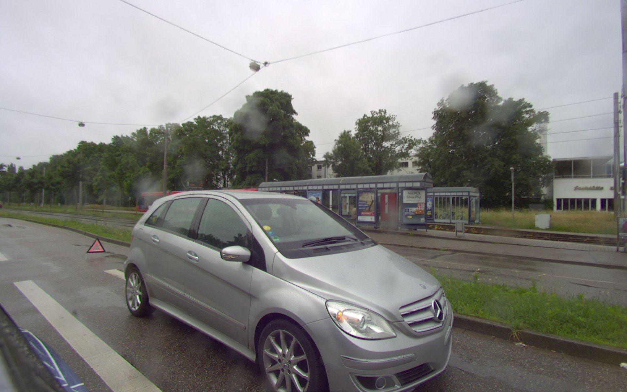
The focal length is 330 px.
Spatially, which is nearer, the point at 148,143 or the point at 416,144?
the point at 416,144

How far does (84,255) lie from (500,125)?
4569cm

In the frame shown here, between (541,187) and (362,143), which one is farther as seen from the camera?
(362,143)

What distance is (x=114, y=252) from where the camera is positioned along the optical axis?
943cm

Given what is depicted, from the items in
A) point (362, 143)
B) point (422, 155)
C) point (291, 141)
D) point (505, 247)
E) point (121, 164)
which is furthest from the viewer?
point (121, 164)

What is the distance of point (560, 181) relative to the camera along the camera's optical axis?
134 ft

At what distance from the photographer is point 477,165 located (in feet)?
152

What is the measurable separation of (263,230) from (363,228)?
1.73 metres

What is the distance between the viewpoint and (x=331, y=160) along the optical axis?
183 feet

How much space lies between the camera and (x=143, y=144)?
253 feet

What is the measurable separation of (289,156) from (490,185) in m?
29.8

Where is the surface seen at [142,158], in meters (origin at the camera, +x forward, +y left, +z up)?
(78.36, 39.85, 8.53)

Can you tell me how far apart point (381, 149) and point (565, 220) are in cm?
4464

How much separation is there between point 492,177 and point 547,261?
35.5 metres

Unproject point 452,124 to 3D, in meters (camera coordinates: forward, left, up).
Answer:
(46.28, -20.45, 9.74)

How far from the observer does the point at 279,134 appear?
48313 millimetres

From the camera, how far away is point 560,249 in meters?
12.6

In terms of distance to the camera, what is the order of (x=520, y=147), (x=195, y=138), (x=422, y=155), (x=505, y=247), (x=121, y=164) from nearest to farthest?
1. (x=505, y=247)
2. (x=520, y=147)
3. (x=195, y=138)
4. (x=422, y=155)
5. (x=121, y=164)

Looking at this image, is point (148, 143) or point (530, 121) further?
point (148, 143)

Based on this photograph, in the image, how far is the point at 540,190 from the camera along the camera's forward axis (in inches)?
1575

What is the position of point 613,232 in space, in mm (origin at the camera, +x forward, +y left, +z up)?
(20095, -18791, -2268)

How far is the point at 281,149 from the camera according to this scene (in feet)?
163

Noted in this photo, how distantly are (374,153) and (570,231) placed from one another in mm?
44223
